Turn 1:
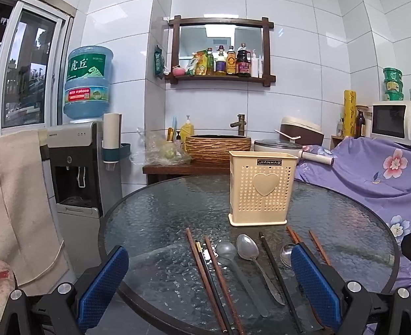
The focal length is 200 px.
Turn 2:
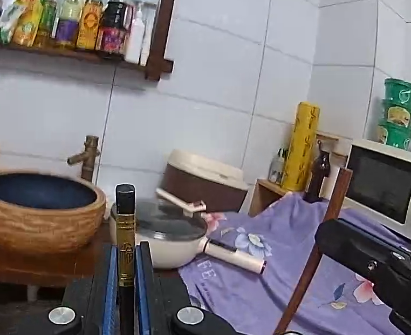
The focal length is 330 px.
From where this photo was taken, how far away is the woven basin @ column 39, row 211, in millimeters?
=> 708 millimetres
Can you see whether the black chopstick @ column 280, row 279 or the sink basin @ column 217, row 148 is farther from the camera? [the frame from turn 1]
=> the sink basin
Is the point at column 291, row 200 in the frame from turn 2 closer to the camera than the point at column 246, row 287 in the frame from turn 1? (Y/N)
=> N
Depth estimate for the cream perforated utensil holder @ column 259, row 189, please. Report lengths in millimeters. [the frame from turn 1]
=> 412 millimetres
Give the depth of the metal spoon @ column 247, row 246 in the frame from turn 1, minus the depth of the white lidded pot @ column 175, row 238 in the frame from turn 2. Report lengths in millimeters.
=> -523 millimetres
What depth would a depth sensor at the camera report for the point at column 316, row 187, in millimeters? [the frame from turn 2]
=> 1194 millimetres
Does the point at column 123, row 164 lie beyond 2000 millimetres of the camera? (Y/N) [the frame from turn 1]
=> N
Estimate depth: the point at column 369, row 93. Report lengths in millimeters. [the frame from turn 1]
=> 1043 millimetres
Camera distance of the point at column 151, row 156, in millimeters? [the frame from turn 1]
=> 1087 millimetres
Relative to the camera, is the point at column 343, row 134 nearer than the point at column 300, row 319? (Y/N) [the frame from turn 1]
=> N
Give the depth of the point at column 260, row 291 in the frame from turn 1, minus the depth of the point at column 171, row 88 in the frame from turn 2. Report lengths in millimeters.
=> -983 millimetres
